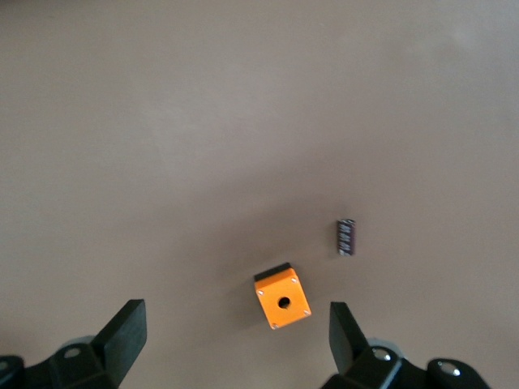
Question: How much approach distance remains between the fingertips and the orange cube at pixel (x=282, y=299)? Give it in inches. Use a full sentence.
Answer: Moving straight along its axis, the tool tip reaches the level of the orange cube at pixel (x=282, y=299) after 14.1 in.

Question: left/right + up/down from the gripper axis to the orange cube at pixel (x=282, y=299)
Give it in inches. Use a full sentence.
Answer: The in-plane displacement from the gripper axis to the orange cube at pixel (x=282, y=299) amounts to 2.0 in to the right and 6.4 in down.

